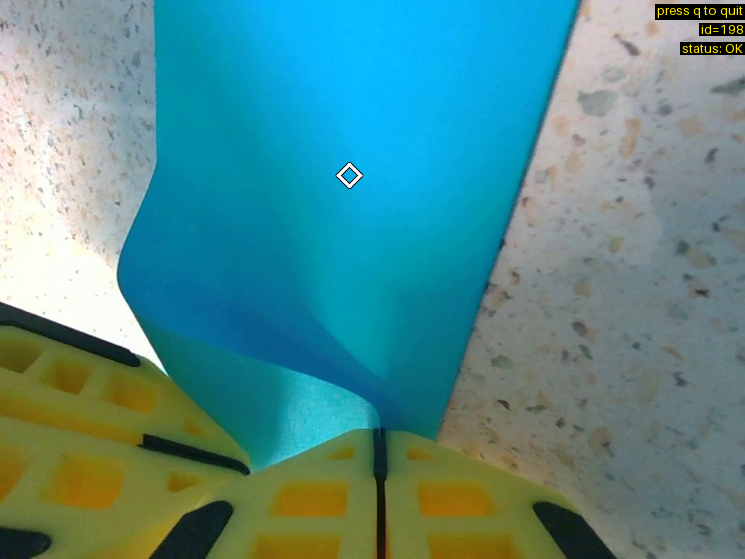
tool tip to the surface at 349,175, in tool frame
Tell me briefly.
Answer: It's 6 millimetres to the left, 53 millimetres up and 18 millimetres forward.
